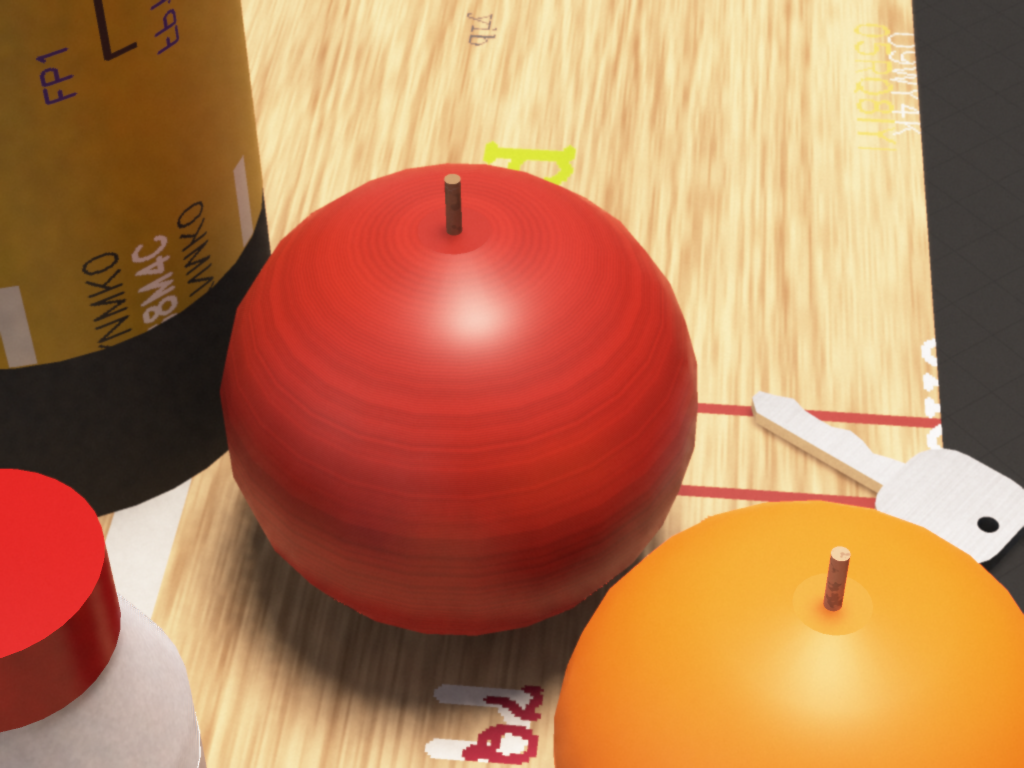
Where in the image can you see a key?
(913, 486)

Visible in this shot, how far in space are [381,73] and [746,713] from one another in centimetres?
24.6

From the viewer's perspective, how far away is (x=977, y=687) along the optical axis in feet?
0.866

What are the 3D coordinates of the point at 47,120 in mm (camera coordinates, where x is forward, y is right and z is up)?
(310, -71, 41)

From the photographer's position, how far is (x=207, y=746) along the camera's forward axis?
335 millimetres

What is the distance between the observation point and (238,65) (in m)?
0.345

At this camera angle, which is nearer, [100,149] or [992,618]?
[992,618]

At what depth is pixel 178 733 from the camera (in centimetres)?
25.2

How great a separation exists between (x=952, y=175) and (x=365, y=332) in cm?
18.4

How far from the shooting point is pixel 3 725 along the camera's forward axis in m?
0.233

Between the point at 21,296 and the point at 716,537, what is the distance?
125 millimetres

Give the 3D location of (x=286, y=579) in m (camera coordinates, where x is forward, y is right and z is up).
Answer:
(0.360, -0.040, -0.035)

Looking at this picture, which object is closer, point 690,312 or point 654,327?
point 654,327

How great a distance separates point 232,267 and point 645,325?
84 millimetres

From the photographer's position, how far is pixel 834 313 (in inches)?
16.10

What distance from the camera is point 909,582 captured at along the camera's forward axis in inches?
10.71

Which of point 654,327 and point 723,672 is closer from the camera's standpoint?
point 723,672

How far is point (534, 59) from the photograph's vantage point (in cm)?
47.2
